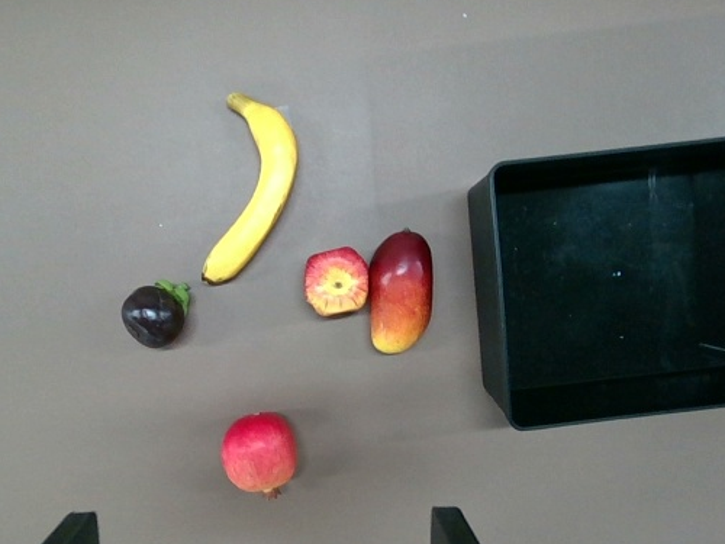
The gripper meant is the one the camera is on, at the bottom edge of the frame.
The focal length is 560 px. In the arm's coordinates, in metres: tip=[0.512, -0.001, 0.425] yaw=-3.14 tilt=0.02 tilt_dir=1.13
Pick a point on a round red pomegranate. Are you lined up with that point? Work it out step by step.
Round red pomegranate: pixel (260, 444)
Spot straight below the gripper: (298, 325)
Gap right in the picture ≈ -0.038 m
Gap up in the picture ≈ -0.110 m
Picture right, in the arm's axes = (cos(yaw), sin(yaw)) = (cos(-3.14), sin(-3.14)) = (-1.000, -0.002)
Picture up, in the arm's axes = (-sin(yaw), cos(yaw)) = (0.002, -1.000)
Move = gap right · picture right + gap up · picture up = -0.038 · (-1.000, -0.002) + (-0.110) · (0.002, -1.000) = (0.038, 0.110) m
New position = tip + move = (0.512, -0.001) + (0.038, 0.110) = (0.550, 0.109) m
Distance to move = √(0.038² + 0.110²) = 0.116 m
Lined up (within 0.02 m)? 0.116 ≥ 0.02, so no
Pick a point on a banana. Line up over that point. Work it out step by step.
Banana: pixel (273, 135)
Spot straight below the gripper: (298, 325)
Gap right in the picture ≈ -0.021 m
Gap up in the picture ≈ 0.190 m
Picture right, in the arm's axes = (cos(yaw), sin(yaw)) = (cos(-3.14), sin(-3.14)) = (-1.000, -0.002)
Picture up, in the arm's axes = (-sin(yaw), cos(yaw)) = (0.002, -1.000)
Move = gap right · picture right + gap up · picture up = -0.021 · (-1.000, -0.002) + 0.190 · (0.002, -1.000) = (0.021, -0.190) m
New position = tip + move = (0.512, -0.001) + (0.021, -0.190) = (0.533, -0.191) m
Distance to move = √(0.021² + (-0.190)²) = 0.191 m
Lined up before moving (within 0.02 m)? 0.191 ≥ 0.02, so no
